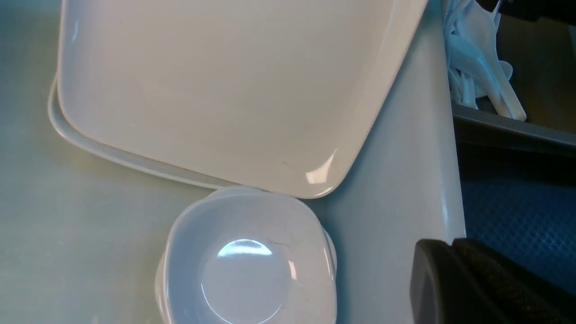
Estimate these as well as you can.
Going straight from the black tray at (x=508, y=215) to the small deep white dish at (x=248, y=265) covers 307 millimetres.
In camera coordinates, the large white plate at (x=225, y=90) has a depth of 385 millimetres.
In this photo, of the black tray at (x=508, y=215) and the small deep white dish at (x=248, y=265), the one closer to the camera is the small deep white dish.
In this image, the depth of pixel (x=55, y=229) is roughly 319 millimetres.
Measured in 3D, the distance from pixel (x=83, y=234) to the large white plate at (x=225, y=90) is 174 millimetres.
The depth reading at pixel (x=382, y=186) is 327 millimetres.
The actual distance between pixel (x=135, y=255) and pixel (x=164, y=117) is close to 122 millimetres.
